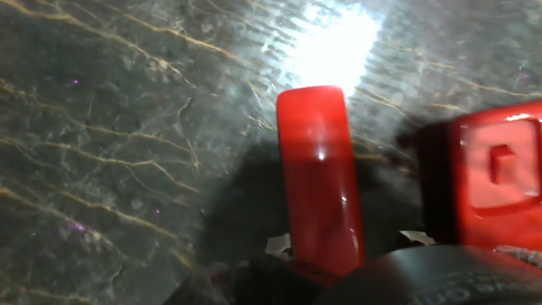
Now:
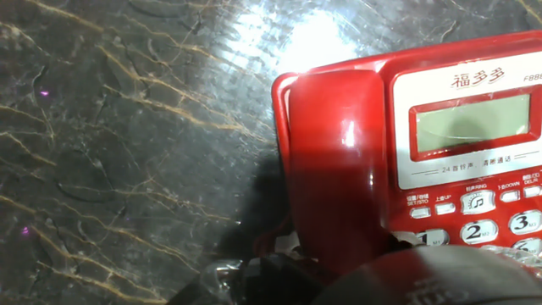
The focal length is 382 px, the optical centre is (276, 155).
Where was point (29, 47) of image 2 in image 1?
[176, 79]
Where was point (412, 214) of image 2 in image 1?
out of view
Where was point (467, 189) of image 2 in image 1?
out of view
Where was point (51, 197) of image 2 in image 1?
[193, 223]
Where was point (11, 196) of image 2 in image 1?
[154, 221]
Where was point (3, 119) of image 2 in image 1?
[149, 148]
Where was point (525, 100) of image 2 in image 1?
out of view
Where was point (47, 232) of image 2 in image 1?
[188, 256]
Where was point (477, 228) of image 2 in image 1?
out of view
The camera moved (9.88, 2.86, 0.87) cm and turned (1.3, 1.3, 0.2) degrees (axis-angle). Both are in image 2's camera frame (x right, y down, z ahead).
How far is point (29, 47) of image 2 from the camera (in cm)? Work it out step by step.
In image 1: (176, 79)
Lens distortion: small
Without the rotation = (176, 79) rotated by (-1.3, -1.3, -0.2) degrees = (167, 88)
Parallax in x = 167 - 29 = 138 px
Pixels from centre = 167 - 276 = -109 px
Depth = (focal length · move right - pixels from centre · move ahead) / parallax = (382 · 9.88 - (-109) · 0.87) / 138 = (3774.16 - (-94.83)) / 138 = 3868.99 / 138 = 28.0 cm
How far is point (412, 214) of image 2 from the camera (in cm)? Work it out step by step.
In image 1: out of view, so can't triangulate
Depth by eye ≈ 23.0 cm
